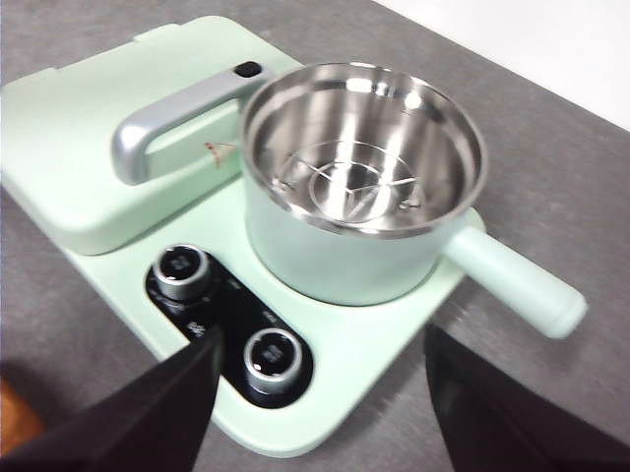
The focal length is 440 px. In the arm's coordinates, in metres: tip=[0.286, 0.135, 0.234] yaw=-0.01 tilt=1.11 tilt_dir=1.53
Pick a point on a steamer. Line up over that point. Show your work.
Steamer: pixel (323, 344)
Going straight down, the gripper lands: below the image
Offset right in the image ≈ 0.012 m
Offset up in the image ≈ 0.078 m
Image right, in the arm's axes = (cos(yaw), sin(yaw)) = (cos(-0.01), sin(-0.01)) = (1.000, -0.010)
Image up, in the arm's axes = (-sin(yaw), cos(yaw)) = (0.010, 1.000)
Move = offset right × image right + offset up × image up = 0.012 × (1.000, -0.010) + 0.078 × (0.010, 1.000) = (0.013, 0.078) m
New position = tip + move = (0.286, 0.135) + (0.013, 0.078) = (0.299, 0.213) m
Distance to move = √(0.013² + 0.078²) = 0.079 m
Lined up already (within 0.02 m)? 0.079 ≥ 0.02, so no
